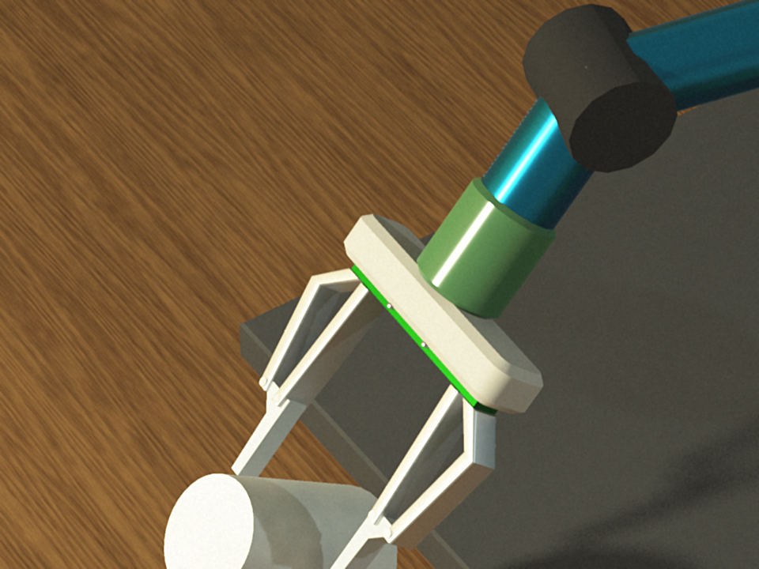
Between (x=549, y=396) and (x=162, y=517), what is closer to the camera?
(x=549, y=396)

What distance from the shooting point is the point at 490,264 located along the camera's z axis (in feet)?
5.220

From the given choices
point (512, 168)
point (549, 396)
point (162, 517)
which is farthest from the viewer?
point (162, 517)

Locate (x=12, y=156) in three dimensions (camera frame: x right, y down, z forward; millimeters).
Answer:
(-380, -132, 3383)

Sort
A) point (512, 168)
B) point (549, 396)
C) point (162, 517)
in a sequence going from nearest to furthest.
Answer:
point (512, 168) < point (549, 396) < point (162, 517)

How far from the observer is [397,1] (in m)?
3.564

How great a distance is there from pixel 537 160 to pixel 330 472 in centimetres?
151.6

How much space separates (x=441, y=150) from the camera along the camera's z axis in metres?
3.393

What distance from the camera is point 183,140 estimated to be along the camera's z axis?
3.402 metres

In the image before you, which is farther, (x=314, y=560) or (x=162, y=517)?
(x=162, y=517)

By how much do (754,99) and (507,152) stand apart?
0.539m

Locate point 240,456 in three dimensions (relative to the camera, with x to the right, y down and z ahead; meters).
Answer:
(-0.072, 0.089, 1.687)

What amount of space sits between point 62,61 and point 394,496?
1.949 meters

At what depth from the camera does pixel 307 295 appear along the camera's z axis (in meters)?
1.680

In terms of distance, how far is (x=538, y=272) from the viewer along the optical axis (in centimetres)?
198.5

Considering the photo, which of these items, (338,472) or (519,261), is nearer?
(519,261)

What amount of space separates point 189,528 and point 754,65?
14.34 inches

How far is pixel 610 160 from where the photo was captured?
62.30 inches

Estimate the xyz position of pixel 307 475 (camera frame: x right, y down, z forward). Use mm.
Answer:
(-68, 179, 3071)

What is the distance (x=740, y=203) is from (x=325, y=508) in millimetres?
483

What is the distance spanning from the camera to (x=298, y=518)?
1632mm

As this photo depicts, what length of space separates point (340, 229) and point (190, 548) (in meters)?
1.681

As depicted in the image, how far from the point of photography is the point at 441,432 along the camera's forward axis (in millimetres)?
1598
